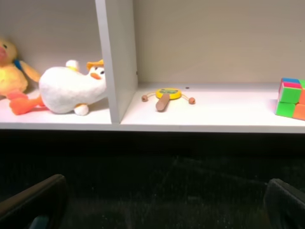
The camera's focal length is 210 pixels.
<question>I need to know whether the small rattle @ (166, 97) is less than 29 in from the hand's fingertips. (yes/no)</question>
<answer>yes</answer>
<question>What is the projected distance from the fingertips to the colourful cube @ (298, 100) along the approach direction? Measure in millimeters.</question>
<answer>219 mm</answer>
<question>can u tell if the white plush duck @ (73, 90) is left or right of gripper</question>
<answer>left</answer>
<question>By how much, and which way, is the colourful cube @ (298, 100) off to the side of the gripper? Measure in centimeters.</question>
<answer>19.6 cm right</answer>
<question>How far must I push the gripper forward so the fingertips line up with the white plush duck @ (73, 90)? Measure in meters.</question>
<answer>0.242 m</answer>
